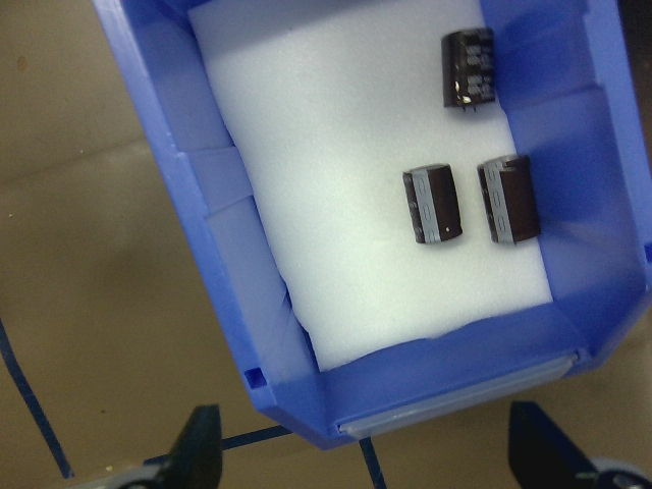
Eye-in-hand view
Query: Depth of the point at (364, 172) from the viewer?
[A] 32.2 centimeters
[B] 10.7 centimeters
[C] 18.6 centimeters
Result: [A]
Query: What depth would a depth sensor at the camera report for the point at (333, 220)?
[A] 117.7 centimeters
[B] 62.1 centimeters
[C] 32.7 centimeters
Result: [C]
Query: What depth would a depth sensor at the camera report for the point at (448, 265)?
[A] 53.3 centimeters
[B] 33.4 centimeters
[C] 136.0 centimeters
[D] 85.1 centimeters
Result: [B]
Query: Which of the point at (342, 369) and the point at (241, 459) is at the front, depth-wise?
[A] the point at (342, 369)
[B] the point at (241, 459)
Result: [A]
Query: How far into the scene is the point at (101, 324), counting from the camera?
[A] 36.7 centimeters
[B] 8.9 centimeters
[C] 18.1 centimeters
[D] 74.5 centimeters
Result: [A]
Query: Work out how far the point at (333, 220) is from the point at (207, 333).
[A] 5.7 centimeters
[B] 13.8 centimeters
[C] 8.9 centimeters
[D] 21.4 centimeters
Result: [B]
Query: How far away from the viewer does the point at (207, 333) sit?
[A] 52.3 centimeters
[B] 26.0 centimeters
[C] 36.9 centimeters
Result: [C]
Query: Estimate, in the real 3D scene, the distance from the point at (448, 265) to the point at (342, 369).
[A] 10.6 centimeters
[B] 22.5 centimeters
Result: [A]
